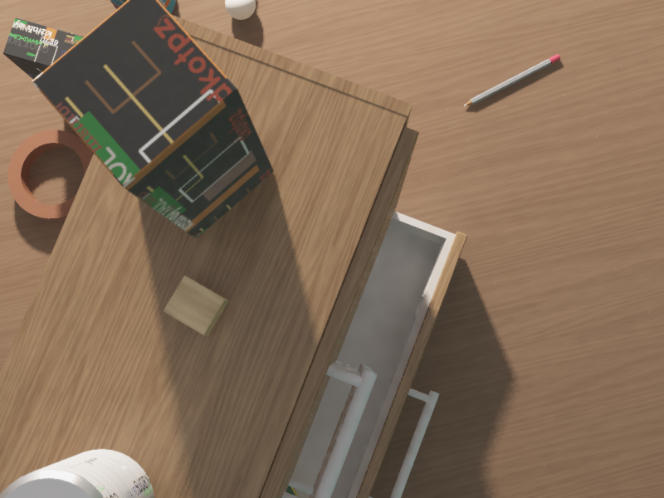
The depth of the box near (158,115) is 0.426 m.
The distance from the camera to the spot at pixel (315,427) comes out to 1.023 m.
In terms of distance to the camera, between the pencil near (514,80) and the block near (196,305) the larger belongs to the pencil.
The depth of the spot at pixel (381,286) is 1.040 m.
Comparing how far the spot at pixel (74,257) and the spot at pixel (346,359) are from the camera, the farther is the spot at pixel (346,359).
In the real scene, the pencil near (514,80) and the block near (196,305) are separated by 0.618 m, point to point.
